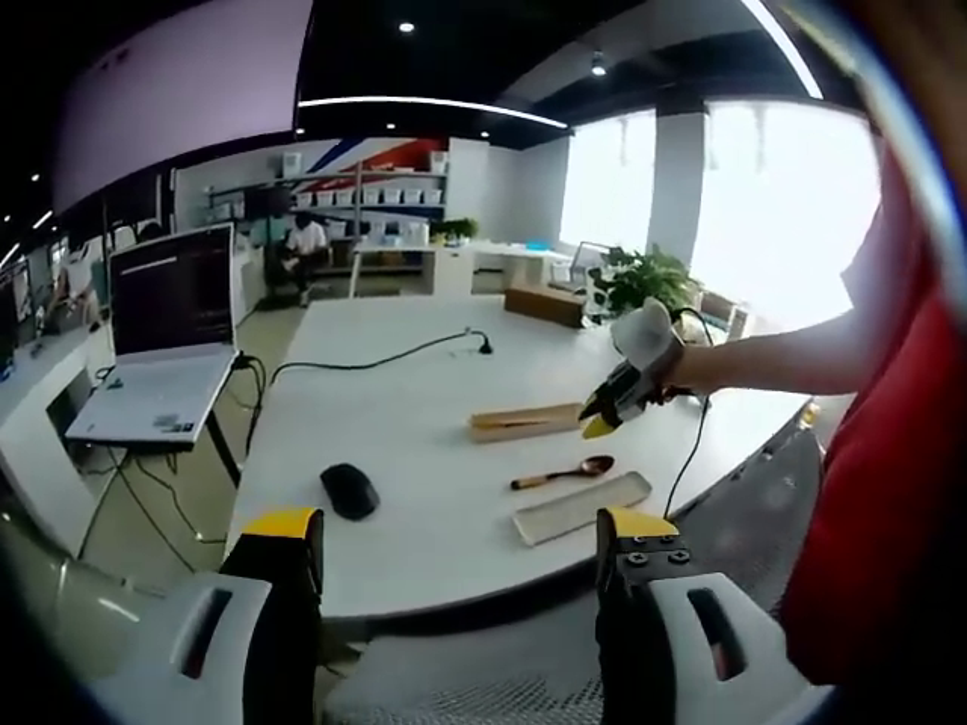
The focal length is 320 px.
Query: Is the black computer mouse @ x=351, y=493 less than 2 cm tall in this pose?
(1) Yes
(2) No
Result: (2) No
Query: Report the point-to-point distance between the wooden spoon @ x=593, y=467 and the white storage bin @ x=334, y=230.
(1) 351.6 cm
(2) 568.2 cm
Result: (2) 568.2 cm
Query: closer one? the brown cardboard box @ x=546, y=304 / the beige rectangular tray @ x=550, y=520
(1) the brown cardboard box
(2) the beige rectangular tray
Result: (2) the beige rectangular tray
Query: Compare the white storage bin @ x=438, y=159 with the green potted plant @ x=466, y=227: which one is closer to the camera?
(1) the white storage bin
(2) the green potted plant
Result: (2) the green potted plant
